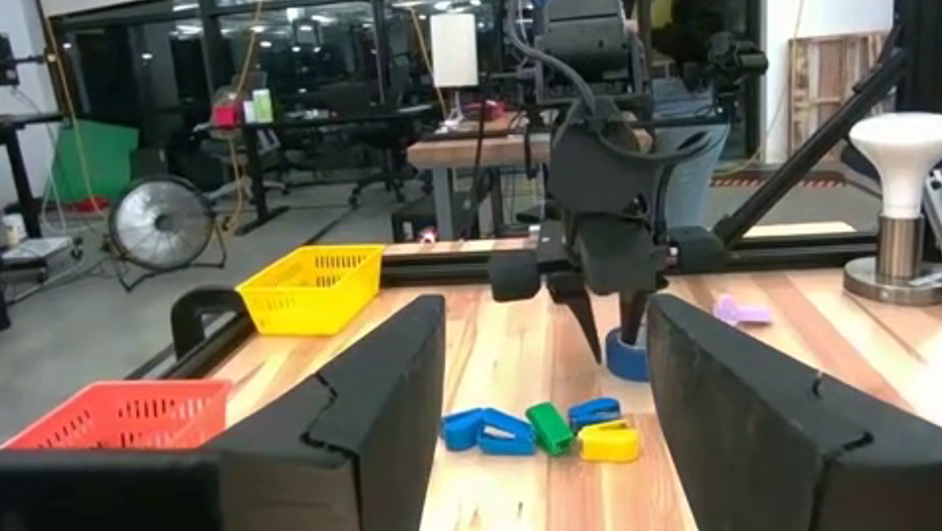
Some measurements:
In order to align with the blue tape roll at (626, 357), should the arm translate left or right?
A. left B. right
B
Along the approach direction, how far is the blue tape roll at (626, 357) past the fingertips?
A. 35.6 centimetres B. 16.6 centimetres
A
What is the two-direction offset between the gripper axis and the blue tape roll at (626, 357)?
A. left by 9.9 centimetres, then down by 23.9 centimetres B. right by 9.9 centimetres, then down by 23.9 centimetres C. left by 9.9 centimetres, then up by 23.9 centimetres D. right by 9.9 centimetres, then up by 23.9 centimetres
B
